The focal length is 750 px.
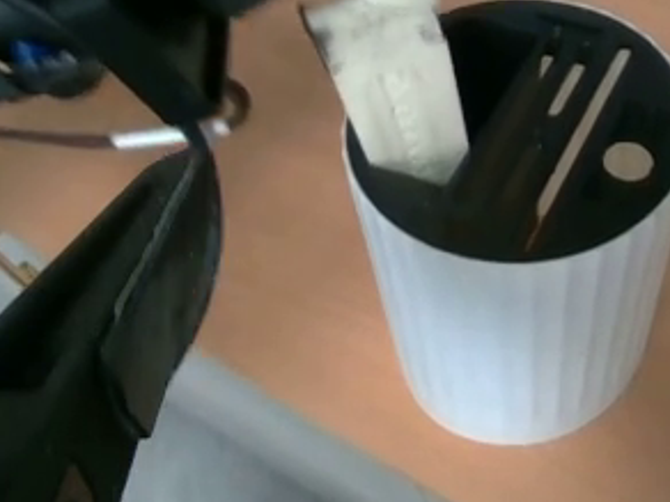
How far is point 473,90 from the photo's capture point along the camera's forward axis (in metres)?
0.333

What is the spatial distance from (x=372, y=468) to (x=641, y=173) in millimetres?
244

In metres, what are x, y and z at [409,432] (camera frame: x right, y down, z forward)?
(0.045, 0.105, 0.440)

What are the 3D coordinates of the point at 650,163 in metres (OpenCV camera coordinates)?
(0.125, -0.034, 0.280)

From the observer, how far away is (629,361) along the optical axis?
37.3cm

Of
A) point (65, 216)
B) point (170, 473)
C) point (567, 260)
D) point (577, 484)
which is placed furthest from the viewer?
point (170, 473)

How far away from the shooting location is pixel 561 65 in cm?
31.2

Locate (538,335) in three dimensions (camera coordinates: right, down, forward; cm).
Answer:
(8.6, 3.6, 30.9)

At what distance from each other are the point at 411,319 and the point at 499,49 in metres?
0.131

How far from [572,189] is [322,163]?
1.001ft

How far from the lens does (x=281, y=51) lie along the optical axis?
65.7cm

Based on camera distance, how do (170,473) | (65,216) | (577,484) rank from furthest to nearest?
(170,473)
(65,216)
(577,484)

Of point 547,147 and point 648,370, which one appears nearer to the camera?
point 547,147

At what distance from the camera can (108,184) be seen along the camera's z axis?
0.610 m

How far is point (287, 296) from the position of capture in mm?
512

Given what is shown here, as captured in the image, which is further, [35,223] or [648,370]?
[35,223]

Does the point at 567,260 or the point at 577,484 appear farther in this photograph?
the point at 577,484

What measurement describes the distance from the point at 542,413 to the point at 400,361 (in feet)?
0.362

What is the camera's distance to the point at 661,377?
419 mm

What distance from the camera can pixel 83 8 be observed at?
0.692ft

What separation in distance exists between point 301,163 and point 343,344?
160 mm

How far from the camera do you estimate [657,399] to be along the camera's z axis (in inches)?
16.25

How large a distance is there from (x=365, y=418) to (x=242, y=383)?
0.281 feet
